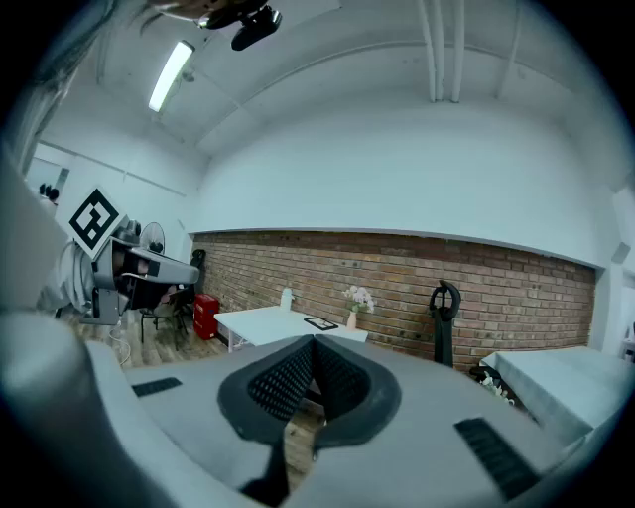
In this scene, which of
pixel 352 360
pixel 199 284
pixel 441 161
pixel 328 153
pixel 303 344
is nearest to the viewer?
pixel 352 360

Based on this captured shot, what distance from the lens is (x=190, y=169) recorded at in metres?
2.147

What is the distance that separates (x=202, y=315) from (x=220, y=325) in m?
0.264

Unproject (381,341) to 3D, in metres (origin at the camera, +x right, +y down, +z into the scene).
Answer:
(0.417, 0.563, 0.869)

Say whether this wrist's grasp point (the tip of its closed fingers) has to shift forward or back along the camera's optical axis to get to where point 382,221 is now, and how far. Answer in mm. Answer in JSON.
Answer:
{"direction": "forward", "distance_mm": 760}

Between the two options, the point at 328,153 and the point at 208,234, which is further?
the point at 208,234

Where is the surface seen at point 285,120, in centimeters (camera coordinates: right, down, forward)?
(-40.3, -166.7, 144.6)

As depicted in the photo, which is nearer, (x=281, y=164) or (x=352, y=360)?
(x=352, y=360)

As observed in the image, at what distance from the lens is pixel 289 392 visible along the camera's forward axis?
0.074 metres

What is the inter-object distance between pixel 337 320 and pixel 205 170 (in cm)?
355.3

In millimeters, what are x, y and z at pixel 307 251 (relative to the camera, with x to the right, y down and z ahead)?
(-91, -40, 1229)

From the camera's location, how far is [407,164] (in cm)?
83.1

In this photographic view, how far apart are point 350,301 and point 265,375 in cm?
101.5

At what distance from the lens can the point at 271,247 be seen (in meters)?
1.407

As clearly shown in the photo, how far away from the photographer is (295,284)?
1222 millimetres

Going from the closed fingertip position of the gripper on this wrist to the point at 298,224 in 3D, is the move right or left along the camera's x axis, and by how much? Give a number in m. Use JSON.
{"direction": "left", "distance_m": 0.147}

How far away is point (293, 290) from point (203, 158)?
3.301 m

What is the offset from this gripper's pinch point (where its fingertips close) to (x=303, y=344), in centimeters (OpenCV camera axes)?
(-0.3, 0.8, -1.3)

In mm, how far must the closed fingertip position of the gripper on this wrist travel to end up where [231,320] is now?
836

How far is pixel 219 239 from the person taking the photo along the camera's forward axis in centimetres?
186.9

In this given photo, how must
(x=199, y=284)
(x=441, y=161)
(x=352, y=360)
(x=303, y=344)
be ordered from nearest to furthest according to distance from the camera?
(x=352, y=360), (x=303, y=344), (x=441, y=161), (x=199, y=284)

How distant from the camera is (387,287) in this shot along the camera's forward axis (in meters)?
0.925

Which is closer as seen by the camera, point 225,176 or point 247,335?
point 247,335

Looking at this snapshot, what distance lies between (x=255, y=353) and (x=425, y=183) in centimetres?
112.1

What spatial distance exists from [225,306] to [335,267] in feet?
4.624

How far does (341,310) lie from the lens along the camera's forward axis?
3.361 ft

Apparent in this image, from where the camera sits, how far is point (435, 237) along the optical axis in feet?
2.741
